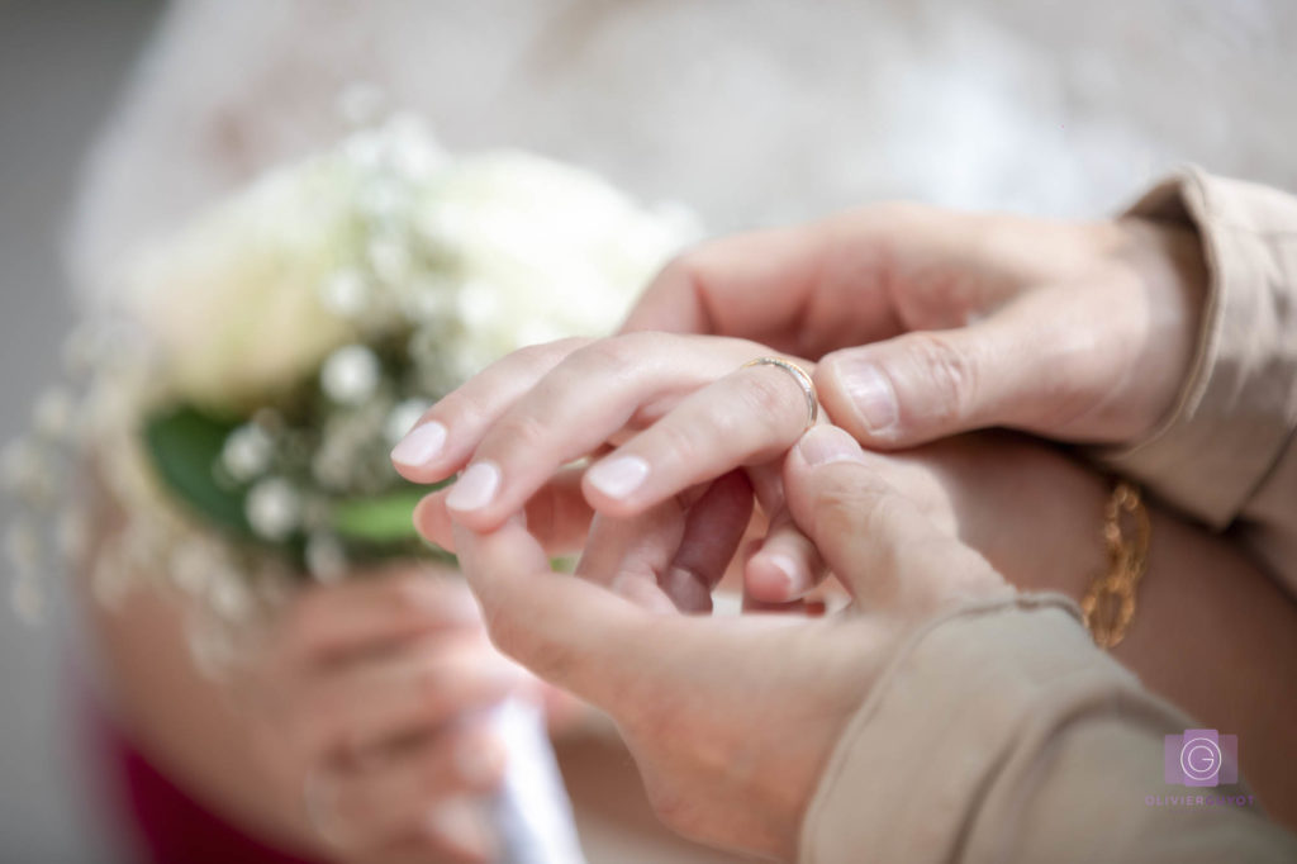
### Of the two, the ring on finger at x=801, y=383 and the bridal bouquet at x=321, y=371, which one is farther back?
The bridal bouquet is more distant.

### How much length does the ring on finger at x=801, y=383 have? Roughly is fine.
Probably 20 mm.

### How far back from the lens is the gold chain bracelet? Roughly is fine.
Around 390 mm.

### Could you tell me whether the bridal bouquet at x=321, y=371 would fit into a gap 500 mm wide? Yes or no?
Yes

